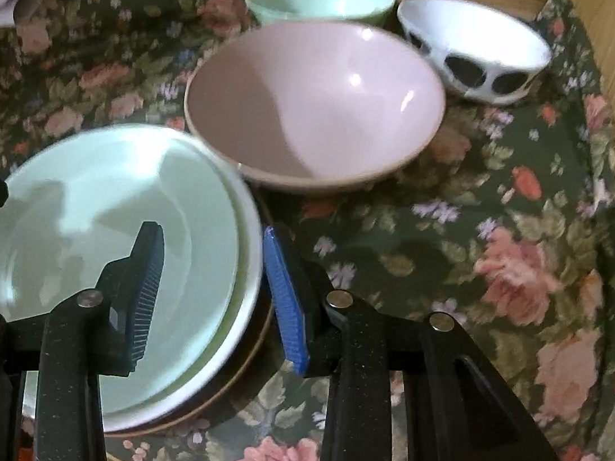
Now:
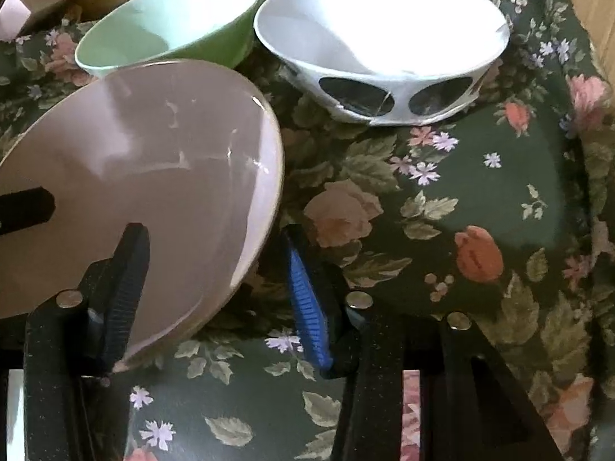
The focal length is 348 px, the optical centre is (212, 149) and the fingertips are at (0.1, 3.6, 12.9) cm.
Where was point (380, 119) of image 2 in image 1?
[472, 91]
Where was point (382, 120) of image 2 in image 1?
[474, 92]
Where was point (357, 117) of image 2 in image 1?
[458, 89]
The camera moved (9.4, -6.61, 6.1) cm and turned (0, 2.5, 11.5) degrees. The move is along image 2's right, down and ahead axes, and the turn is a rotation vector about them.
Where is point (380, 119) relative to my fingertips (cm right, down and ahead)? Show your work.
Same point in image 1: (472, 91)
Lens distortion: too large to triangulate
Depth by eye ≈ 15.1 cm
Right of the camera ≈ 8.0 cm
Down from the camera ≈ -1.4 cm
Offset = (right, down, depth) − fingertips = (8.0, -1.4, 15.1) − (0.1, 3.6, 12.9) = (7.9, -5.0, 2.2) cm
Would closing now pinch that exact spot? no
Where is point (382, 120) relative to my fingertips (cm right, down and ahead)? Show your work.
Same point in image 1: (474, 92)
Lens distortion: too large to triangulate
Depth by eye ≈ 15.1 cm
Right of the camera ≈ 8.1 cm
Down from the camera ≈ -1.4 cm
Offset = (right, down, depth) − fingertips = (8.1, -1.4, 15.1) − (0.1, 3.6, 12.9) = (8.0, -5.0, 2.2) cm
Would closing now pinch that exact spot? no
